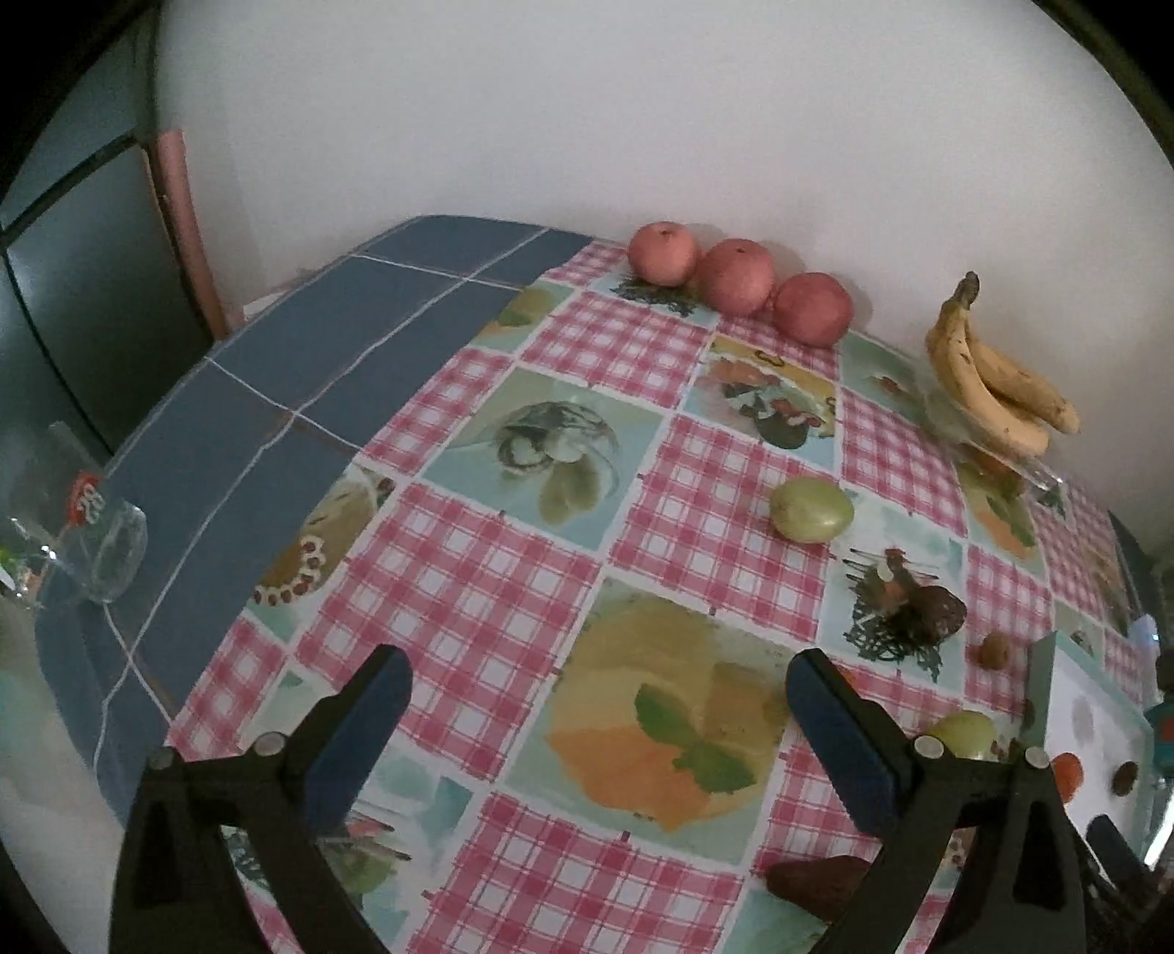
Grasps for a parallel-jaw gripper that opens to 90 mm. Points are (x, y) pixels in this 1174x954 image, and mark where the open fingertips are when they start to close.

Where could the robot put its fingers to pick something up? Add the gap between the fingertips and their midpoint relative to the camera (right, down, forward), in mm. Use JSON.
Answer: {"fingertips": [[762, 469], [845, 579]], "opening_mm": 87, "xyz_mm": [125, 4, 251]}

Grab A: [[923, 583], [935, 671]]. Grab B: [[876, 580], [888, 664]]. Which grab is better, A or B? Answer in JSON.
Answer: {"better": "A", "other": "misses"}

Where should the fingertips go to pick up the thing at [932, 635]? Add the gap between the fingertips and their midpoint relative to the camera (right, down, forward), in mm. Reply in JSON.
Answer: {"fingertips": [[888, 605], [963, 638]], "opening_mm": 72, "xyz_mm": [207, 66, 219]}

